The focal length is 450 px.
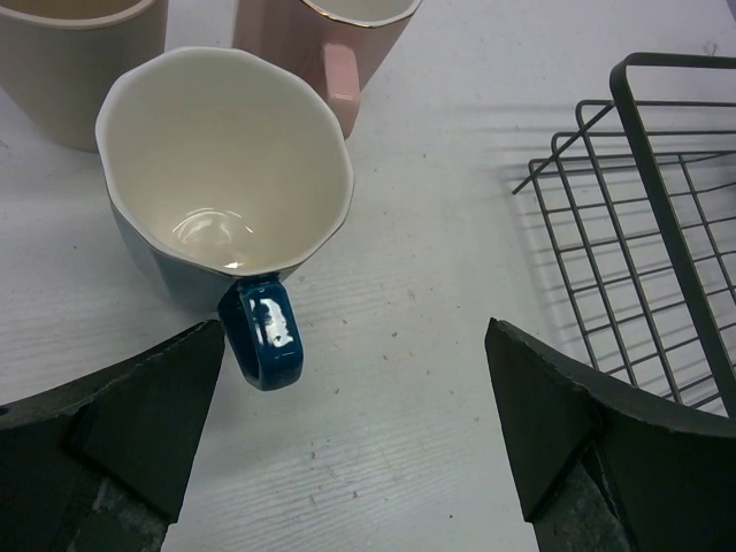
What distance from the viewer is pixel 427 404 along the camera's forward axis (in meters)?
0.272

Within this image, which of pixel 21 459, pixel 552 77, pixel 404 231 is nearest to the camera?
pixel 21 459

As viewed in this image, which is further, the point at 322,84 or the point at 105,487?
the point at 322,84

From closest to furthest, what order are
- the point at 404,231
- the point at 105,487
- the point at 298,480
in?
the point at 105,487 → the point at 298,480 → the point at 404,231

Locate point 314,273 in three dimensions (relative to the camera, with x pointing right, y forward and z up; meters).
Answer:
(-0.036, 0.266, 0.004)

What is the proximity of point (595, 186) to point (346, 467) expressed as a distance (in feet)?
1.021

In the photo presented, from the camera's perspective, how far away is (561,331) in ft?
1.082

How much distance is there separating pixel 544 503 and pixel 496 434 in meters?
0.192

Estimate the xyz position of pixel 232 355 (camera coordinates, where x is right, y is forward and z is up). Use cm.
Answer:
(-7.5, 23.5, -4.0)

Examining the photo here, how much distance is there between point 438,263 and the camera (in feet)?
0.991

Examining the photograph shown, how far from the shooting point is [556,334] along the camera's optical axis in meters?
0.326

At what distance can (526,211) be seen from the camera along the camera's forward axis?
0.347m

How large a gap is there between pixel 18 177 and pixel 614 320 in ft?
1.194

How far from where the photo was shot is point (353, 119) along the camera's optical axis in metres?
0.192

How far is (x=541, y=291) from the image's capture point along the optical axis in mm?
332

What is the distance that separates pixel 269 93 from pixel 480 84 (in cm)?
25.3

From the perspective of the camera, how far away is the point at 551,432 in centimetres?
9.7

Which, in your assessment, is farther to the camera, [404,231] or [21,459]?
[404,231]

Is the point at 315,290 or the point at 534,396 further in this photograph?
the point at 315,290

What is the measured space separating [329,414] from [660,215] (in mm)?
207

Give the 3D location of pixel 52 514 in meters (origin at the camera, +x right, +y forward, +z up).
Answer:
(-0.052, 0.072, -0.038)

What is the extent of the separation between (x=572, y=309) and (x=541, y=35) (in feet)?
0.865

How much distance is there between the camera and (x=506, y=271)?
32.3 centimetres
